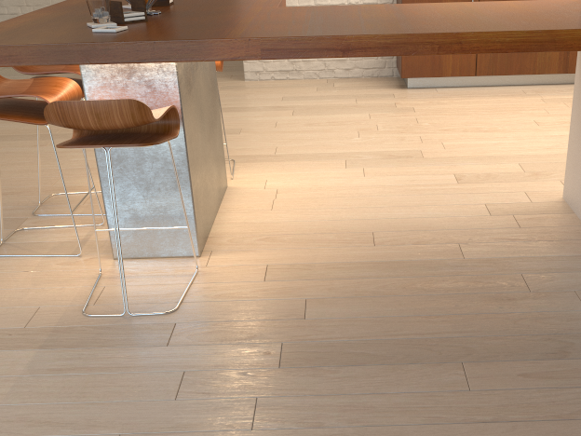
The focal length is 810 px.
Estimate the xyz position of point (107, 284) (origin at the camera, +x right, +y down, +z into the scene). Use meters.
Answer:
(-0.73, 0.27, 3.31)

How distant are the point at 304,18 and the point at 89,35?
0.84 m

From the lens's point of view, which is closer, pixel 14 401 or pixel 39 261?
pixel 14 401

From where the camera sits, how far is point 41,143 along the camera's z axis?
5.60 meters

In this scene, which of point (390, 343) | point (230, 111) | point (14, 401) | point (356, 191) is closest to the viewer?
point (14, 401)

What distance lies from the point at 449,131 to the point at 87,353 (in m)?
3.35

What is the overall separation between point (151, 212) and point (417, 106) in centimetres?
321

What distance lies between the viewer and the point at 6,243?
12.6 ft

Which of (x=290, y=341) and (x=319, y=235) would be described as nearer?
(x=290, y=341)

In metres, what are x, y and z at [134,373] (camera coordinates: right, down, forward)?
(-0.50, 0.50, 2.61)

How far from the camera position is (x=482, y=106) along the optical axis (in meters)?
6.11

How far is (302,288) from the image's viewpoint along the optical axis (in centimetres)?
317

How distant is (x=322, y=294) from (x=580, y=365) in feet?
3.37

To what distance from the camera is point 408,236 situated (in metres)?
3.66

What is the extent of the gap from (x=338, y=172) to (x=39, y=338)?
2215 millimetres

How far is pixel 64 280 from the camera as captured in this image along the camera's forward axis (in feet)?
11.1

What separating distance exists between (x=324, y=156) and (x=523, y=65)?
2539 millimetres

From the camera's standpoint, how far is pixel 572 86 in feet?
22.0

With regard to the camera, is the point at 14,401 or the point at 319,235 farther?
the point at 319,235

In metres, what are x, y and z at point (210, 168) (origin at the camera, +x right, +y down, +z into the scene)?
(-0.37, -0.23, 3.97)

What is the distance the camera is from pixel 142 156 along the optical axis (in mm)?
3414

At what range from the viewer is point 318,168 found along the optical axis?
476 cm

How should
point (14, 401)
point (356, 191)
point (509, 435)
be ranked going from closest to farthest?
point (509, 435) → point (14, 401) → point (356, 191)
